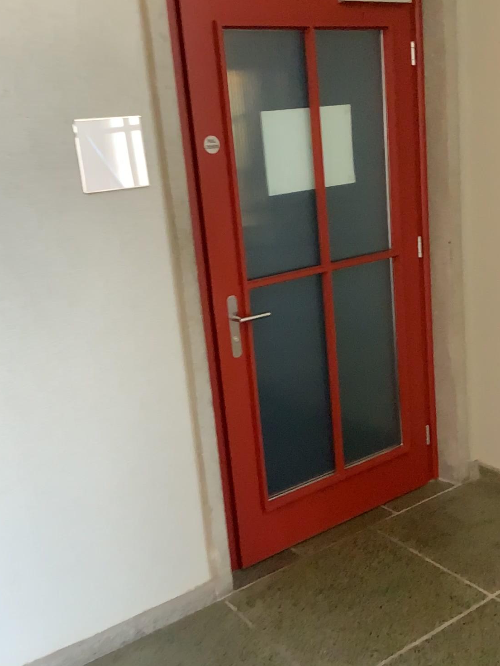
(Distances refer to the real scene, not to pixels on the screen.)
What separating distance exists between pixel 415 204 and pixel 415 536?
1368 millimetres

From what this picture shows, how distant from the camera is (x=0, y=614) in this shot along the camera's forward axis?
2.25 metres

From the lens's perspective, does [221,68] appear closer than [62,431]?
No

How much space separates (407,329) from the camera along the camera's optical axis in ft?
10.3

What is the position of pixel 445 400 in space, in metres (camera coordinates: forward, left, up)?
(3.31, -0.89, -0.31)

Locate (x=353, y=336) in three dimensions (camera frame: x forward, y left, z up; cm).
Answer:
(300, -43, -1)

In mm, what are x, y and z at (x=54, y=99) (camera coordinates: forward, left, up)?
(2087, 563, 677)

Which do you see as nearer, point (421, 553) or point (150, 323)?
point (150, 323)

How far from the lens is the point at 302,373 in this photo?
2866 mm

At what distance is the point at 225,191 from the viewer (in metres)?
2.50

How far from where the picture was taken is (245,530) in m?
2.78

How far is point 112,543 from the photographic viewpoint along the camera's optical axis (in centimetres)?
243

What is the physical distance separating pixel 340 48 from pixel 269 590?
2034 mm

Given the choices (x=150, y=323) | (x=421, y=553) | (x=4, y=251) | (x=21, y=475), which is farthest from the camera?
(x=421, y=553)

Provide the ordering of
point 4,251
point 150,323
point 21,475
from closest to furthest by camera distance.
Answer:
point 4,251 → point 21,475 → point 150,323

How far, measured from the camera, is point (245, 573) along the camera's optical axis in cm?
278

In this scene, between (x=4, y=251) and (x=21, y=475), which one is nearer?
(x=4, y=251)

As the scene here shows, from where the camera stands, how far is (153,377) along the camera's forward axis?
2416 mm

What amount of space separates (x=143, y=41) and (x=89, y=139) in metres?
0.35

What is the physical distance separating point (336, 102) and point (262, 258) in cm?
67

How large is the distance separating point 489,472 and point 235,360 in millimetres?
1449

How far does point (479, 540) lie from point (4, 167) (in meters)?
2.19

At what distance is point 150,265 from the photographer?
2.34 m
